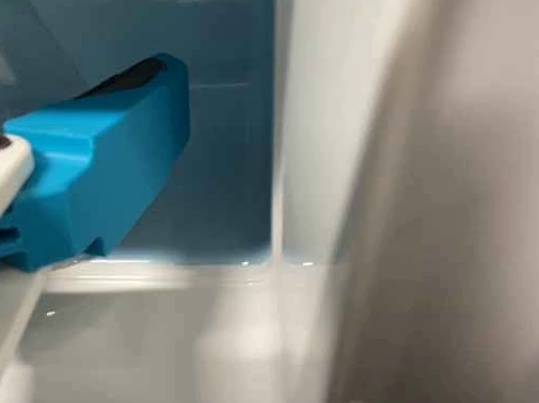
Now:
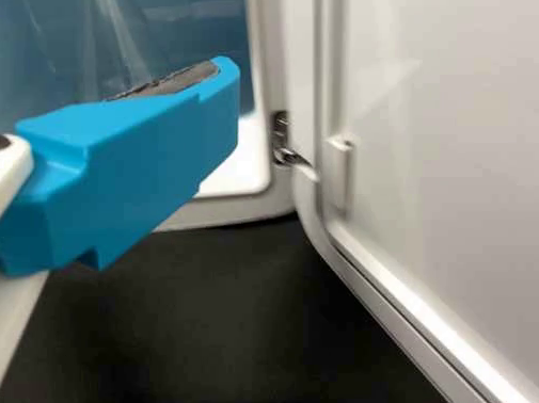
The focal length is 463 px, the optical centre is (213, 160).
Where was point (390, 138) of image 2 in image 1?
out of view
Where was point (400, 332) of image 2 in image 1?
out of view
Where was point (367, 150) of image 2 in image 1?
out of view
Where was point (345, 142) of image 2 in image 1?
out of view
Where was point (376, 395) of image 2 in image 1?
out of view
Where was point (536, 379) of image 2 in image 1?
out of view
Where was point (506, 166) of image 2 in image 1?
out of view
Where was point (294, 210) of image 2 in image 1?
out of view
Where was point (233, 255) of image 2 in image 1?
out of view
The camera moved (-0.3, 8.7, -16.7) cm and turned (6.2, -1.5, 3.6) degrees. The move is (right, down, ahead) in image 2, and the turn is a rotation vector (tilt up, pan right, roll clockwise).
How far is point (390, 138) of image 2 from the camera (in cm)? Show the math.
Same point in image 1: out of view, so can't triangulate
Depth by eye ≈ 17.1 cm
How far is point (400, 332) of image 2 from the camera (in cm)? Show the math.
Same point in image 1: out of view, so can't triangulate
Depth by eye ≈ 19.7 cm
